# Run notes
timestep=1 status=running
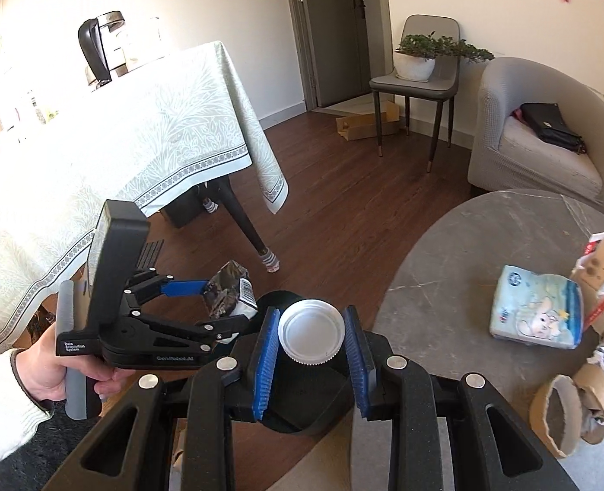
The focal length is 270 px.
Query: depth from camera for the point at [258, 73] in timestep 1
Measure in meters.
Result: 1.696 metres
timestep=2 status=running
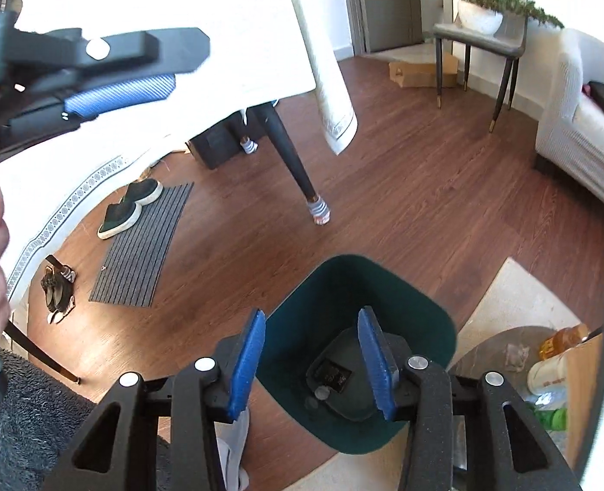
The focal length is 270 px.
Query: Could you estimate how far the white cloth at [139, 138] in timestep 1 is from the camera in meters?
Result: 0.396 metres
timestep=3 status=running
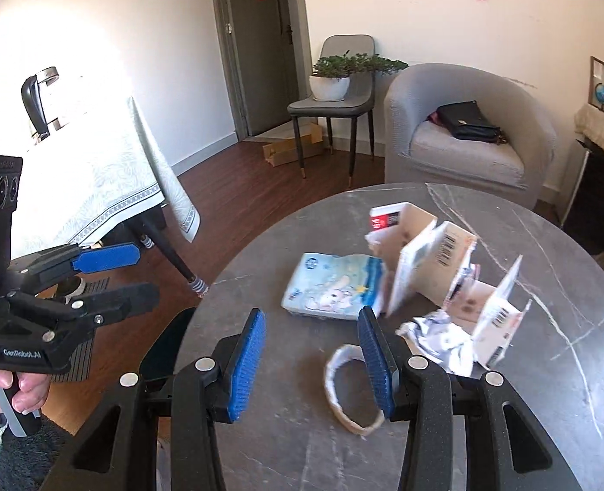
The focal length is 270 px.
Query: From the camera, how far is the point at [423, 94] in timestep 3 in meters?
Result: 0.997 metres
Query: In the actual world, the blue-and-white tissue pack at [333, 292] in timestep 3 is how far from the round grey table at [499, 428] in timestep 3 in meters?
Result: 0.159 metres
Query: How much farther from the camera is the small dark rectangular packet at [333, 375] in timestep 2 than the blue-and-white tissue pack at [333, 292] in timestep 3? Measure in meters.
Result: 0.315 metres
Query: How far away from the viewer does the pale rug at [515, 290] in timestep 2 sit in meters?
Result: 0.526 metres
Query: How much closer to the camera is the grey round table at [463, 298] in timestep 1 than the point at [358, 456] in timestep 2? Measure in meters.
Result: 0.244 metres
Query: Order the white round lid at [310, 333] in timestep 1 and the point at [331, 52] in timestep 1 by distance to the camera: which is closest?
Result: The white round lid at [310, 333] in timestep 1
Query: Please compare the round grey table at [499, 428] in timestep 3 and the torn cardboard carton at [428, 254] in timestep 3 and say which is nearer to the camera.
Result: The round grey table
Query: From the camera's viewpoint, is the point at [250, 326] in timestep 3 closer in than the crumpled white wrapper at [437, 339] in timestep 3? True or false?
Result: True
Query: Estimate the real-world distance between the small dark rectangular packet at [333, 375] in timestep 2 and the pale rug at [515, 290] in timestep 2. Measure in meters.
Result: 0.520 metres
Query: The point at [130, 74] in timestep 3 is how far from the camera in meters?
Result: 1.254 metres
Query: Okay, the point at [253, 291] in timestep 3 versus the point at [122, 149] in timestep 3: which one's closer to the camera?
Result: The point at [253, 291] in timestep 3
